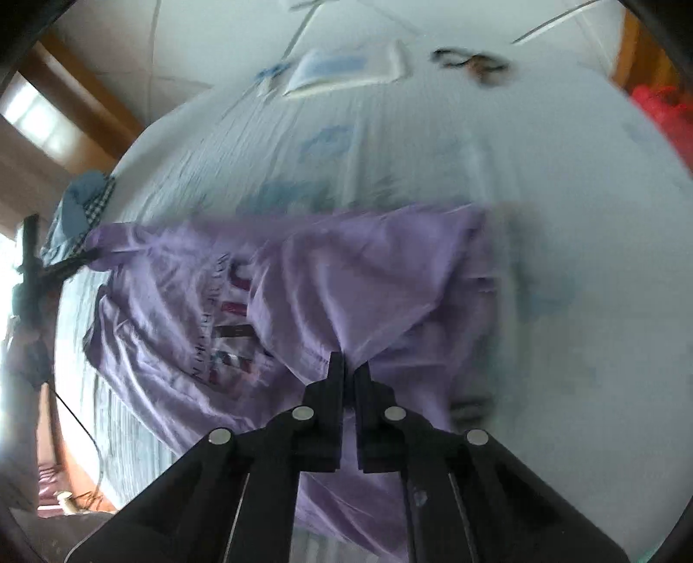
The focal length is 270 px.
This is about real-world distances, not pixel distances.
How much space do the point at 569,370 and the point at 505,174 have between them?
0.171 meters

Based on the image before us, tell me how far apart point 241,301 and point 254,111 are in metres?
0.311

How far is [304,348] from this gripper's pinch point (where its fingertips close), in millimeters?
44

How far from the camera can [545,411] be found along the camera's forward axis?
0.133 m

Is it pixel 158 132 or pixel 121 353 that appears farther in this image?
pixel 158 132

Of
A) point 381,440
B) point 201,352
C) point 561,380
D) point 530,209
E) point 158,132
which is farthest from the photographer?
point 158,132

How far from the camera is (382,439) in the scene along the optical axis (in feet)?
0.231

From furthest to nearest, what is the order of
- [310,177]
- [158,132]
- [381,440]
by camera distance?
[158,132], [310,177], [381,440]

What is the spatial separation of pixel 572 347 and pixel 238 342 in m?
0.258

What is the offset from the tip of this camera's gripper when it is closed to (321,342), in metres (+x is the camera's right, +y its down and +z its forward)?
(-0.017, -0.007, 0.029)

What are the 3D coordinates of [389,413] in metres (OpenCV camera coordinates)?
(0.013, 0.038, 0.077)

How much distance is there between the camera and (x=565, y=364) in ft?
0.449

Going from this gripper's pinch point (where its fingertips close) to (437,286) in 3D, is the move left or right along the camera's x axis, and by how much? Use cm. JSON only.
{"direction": "right", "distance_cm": 5.5}

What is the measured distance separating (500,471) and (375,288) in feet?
0.410

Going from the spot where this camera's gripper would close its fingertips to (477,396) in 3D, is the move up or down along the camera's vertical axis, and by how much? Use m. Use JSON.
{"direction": "down", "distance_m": 0.032}

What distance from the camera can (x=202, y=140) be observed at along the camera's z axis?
33.7cm

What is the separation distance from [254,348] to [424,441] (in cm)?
15.9

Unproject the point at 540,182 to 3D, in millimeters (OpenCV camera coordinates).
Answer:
(174, -100, 178)

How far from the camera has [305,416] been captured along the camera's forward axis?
75mm

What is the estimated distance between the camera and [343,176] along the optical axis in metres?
0.229

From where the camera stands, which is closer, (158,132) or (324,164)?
(324,164)

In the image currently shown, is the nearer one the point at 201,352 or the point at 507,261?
the point at 507,261

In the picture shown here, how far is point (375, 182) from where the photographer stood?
21.8 centimetres

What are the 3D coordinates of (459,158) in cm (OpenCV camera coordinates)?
(10.2, -12.2, 20.4)

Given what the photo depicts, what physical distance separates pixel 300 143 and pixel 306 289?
18.5 cm

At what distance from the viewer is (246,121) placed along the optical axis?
0.314 meters

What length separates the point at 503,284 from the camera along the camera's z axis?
16.6 cm
